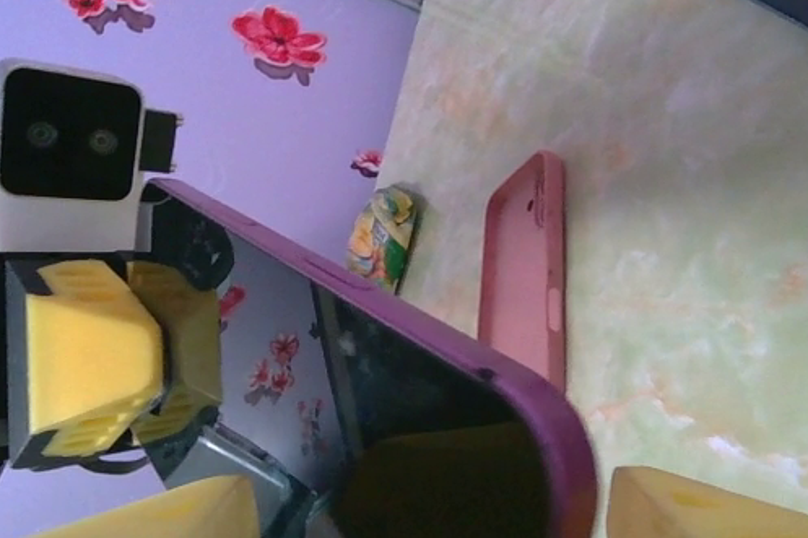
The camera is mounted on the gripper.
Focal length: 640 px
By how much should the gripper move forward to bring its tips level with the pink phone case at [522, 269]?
25.6 centimeters
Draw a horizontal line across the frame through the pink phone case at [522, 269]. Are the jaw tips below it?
Yep
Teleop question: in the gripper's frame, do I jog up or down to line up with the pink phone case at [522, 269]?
Down
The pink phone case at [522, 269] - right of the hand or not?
Yep
